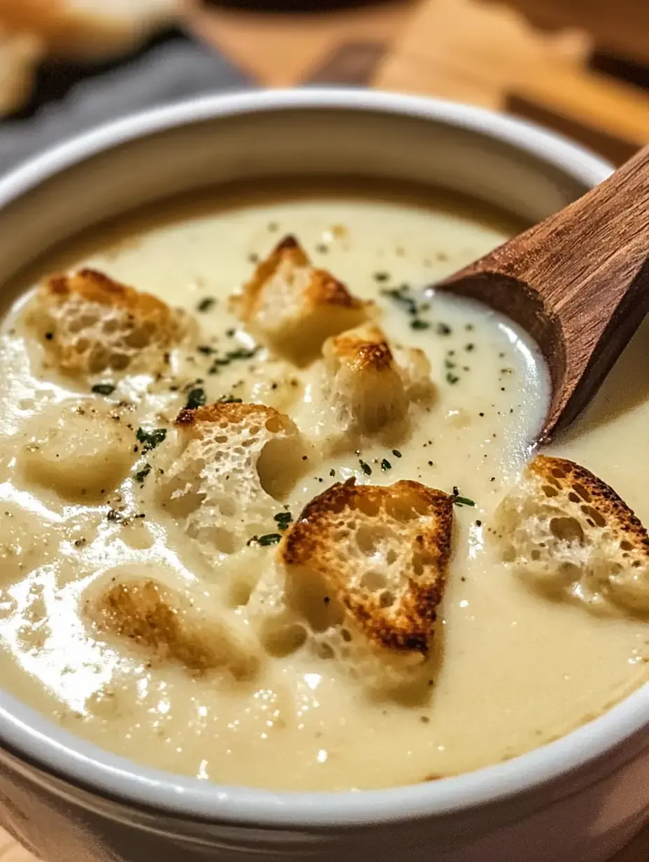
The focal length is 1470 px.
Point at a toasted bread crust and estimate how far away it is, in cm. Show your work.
Pixel: (417, 564)
Endpoints: (324, 491), (434, 620)
Span in the image = √((434 − 324)² + (620 − 491)²) = 170 px
Physical span ≈ 2.6 cm
Depth = focal length × physical span / span in the image = 1470 × 2.6 / 170 = 22.5 cm
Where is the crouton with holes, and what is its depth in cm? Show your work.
Pixel: (371, 573)
Endpoints: (370, 682), (371, 487)
Span in the image = √((371 − 370)² + (682 − 487)²) = 195 px
Physical span ≈ 3.0 cm
Depth = focal length × physical span / span in the image = 1470 × 3.0 / 195 = 22.6 cm
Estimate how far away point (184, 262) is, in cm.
30.9
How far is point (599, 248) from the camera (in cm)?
26.3
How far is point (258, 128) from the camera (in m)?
0.326
